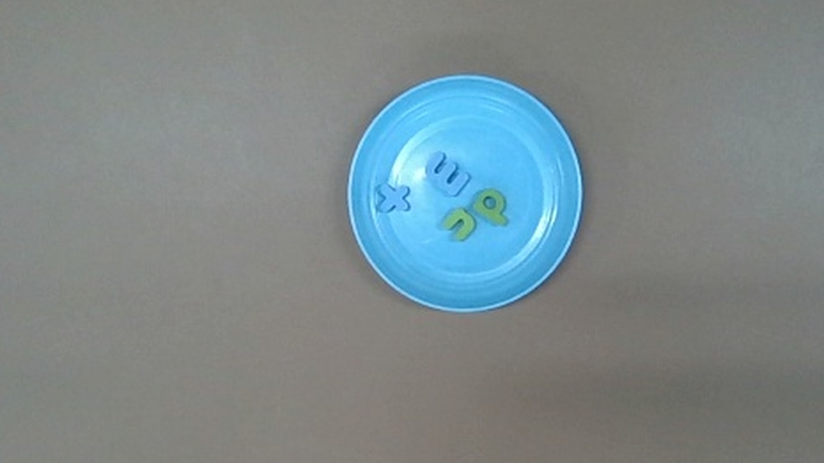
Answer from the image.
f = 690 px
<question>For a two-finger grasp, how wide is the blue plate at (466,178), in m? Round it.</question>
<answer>0.20</answer>
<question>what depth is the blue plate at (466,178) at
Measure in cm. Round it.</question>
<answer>60</answer>
